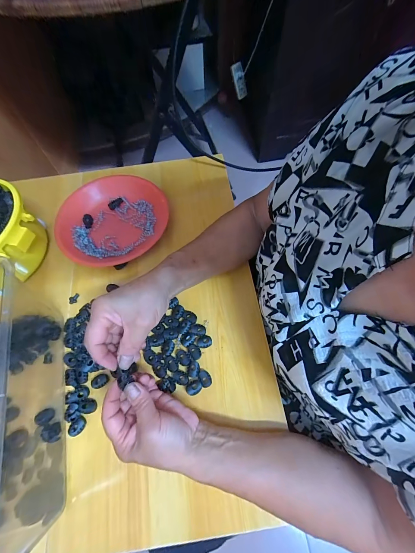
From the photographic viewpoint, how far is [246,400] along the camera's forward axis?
33.8 cm

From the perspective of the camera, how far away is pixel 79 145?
1.209 metres

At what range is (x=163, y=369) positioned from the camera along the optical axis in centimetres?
35.1

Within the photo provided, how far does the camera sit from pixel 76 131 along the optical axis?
1.151m

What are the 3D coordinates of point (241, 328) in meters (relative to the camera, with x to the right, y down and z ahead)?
(0.051, 0.078, 0.377)

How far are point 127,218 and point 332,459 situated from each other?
18.18 inches

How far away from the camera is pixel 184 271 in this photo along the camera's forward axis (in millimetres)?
311

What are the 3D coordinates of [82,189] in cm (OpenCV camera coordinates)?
(-23.5, -16.5, 47.1)

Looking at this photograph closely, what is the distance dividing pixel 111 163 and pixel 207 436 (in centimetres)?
143.1

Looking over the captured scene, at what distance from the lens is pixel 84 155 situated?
1267mm

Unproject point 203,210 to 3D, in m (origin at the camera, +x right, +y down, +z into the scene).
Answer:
(-0.007, -0.126, 0.477)

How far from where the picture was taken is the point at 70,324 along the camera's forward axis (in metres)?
0.379

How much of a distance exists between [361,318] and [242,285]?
0.681ft

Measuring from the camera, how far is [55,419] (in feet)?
1.084

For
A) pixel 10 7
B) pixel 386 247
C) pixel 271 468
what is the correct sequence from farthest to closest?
1. pixel 10 7
2. pixel 271 468
3. pixel 386 247

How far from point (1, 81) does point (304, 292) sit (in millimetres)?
1183

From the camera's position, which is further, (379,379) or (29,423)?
(29,423)

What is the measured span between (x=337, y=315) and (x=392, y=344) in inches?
1.73

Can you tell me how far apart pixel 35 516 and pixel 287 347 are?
347 mm

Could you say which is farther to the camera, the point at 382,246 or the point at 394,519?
the point at 394,519

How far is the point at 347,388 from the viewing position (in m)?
0.212

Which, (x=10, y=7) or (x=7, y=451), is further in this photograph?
(x=10, y=7)

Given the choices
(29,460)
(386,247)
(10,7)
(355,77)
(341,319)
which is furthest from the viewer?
(355,77)
